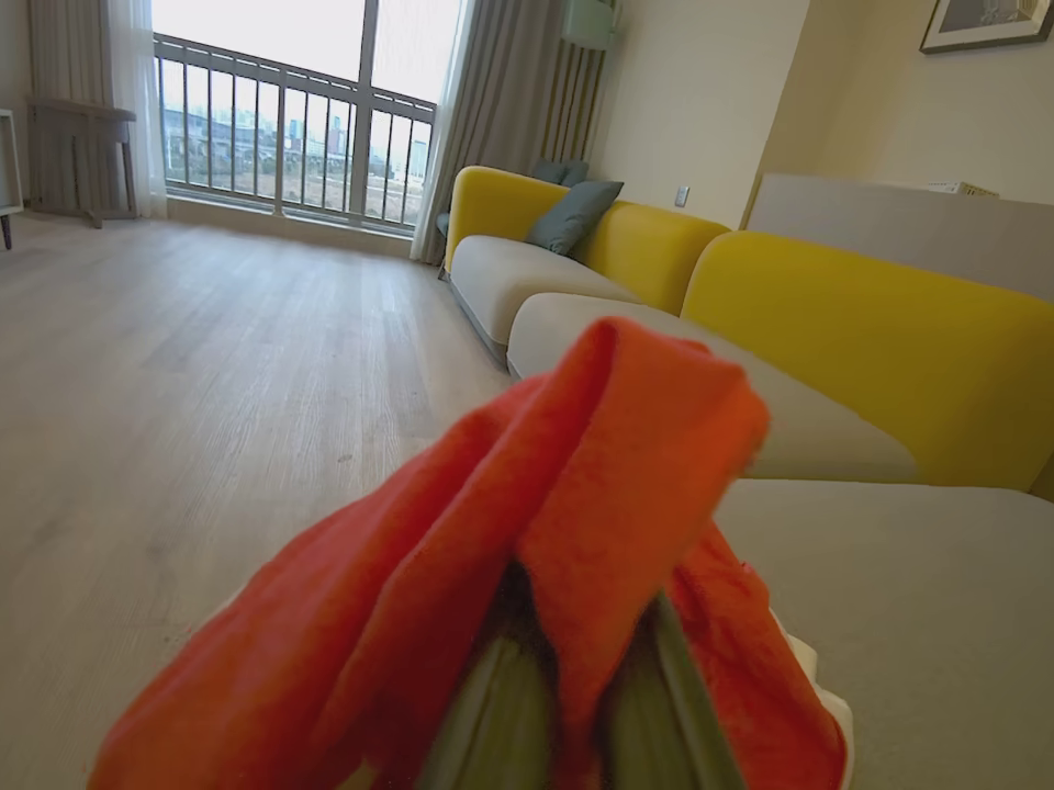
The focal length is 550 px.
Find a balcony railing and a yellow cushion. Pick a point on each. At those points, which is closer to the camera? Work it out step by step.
Balcony railing: pixel (336, 171), depth ≈ 358.1 cm
Yellow cushion: pixel (951, 358), depth ≈ 108.1 cm
Depths: 108.1 < 358.1
Closer to the camera: yellow cushion
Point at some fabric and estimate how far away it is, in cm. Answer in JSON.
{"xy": [823, 446], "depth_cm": 94.5}
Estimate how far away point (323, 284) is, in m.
2.572
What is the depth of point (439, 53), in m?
3.518
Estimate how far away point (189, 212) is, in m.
3.202
